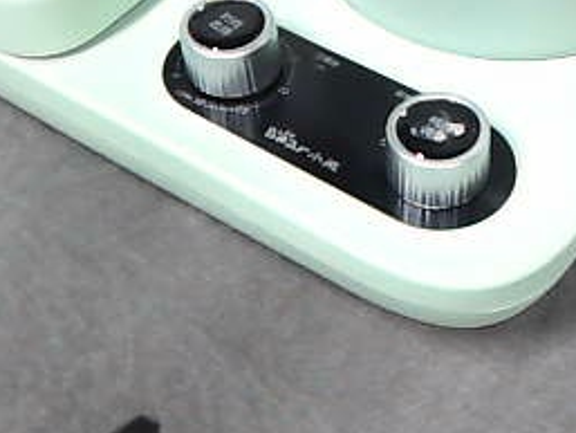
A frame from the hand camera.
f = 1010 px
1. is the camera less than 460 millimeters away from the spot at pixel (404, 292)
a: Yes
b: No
a
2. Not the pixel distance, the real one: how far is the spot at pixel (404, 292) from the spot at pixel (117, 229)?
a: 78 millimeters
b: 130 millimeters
b
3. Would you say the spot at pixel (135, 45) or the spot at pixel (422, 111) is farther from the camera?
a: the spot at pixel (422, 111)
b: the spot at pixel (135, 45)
b
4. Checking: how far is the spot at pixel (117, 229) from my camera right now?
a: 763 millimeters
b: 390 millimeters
b
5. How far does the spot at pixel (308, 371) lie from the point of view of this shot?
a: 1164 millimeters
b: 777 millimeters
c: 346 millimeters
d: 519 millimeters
c
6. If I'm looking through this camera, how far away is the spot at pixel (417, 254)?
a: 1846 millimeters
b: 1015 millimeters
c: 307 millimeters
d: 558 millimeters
c
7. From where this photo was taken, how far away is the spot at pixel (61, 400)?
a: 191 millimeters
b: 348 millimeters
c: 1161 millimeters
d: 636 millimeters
b
